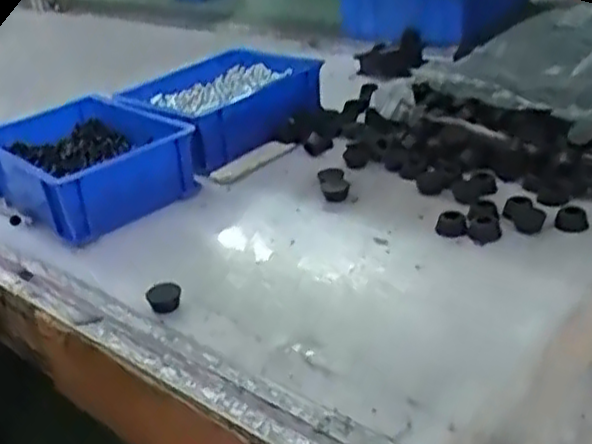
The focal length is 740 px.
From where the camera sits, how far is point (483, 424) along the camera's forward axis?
1.322 ft

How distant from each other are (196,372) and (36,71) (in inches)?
41.69

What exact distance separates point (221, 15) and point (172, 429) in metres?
0.984

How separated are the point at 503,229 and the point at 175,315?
26.5 cm

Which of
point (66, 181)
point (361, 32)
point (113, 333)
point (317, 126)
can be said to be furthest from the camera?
point (361, 32)

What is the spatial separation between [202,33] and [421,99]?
0.668m

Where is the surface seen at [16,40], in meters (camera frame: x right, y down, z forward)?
(-0.534, -0.347, 1.404)

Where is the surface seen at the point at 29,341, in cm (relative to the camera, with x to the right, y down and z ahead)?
(-20.8, 9.3, 57.5)

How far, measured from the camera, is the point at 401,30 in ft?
3.017

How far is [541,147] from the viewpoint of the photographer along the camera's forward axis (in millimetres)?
627

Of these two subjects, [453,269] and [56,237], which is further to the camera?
[56,237]

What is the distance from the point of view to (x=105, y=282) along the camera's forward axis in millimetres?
565

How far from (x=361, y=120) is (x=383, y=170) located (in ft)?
0.328

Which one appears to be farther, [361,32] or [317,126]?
[361,32]

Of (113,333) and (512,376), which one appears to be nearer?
(512,376)

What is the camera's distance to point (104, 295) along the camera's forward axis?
21.46 inches

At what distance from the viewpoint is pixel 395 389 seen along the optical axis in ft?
1.430

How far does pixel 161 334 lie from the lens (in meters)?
0.498

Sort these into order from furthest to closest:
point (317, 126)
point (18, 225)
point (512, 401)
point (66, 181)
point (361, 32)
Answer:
point (361, 32) → point (317, 126) → point (18, 225) → point (66, 181) → point (512, 401)

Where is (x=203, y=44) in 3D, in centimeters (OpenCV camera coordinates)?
(-15.8, -30.3, 126.6)

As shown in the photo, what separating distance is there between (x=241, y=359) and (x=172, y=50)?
0.919 m

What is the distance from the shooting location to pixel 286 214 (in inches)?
25.44

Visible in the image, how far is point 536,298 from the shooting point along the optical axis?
19.75 inches
